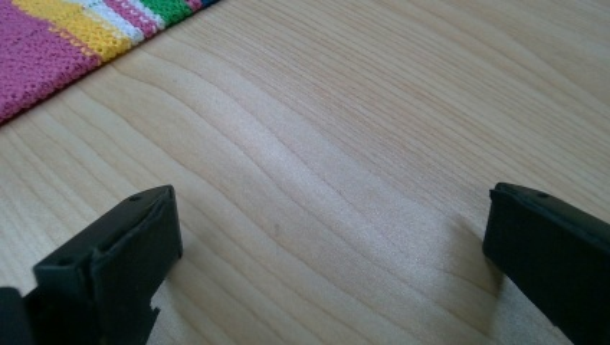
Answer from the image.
Does the point at 38,306 appear deeper in the image than the point at 325,270? True or false?
false
How far is the point at 243,191 from me, looking through this camera (centimetres)? Number only.
10.6
Kindly provide the distance between the point at 38,306 and the point at 242,147. Measure in centimetres. Number only.
7.4
